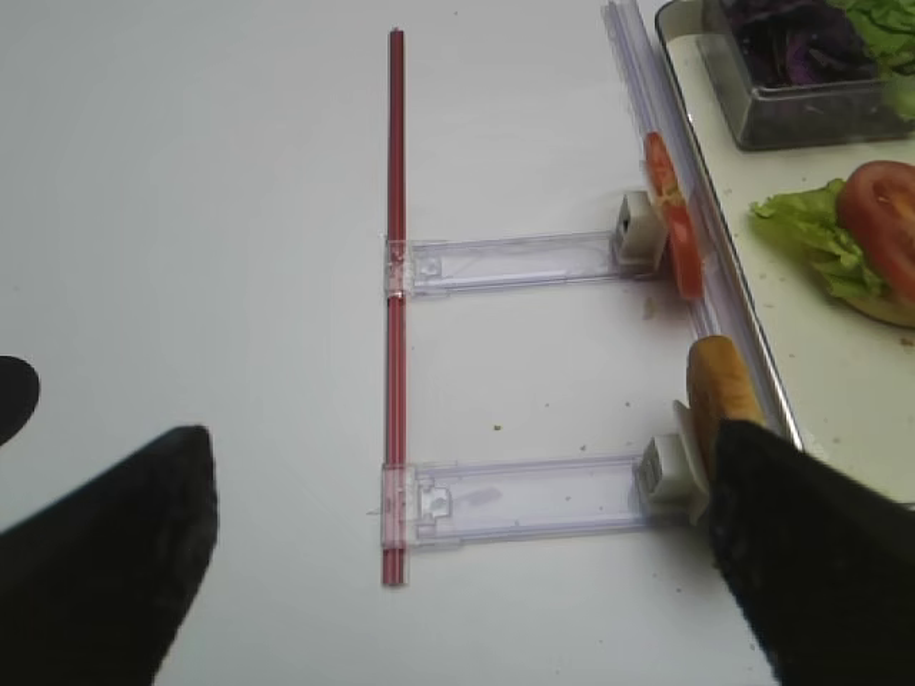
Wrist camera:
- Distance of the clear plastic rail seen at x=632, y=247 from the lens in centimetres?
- Roughly 38.5 centimeters.
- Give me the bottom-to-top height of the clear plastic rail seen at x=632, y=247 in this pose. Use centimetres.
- Roughly 4.4 centimeters.
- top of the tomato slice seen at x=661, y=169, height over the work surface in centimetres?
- Roughly 6.3 centimeters.
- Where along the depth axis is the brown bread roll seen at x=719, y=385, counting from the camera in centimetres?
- Roughly 26.1 centimeters.
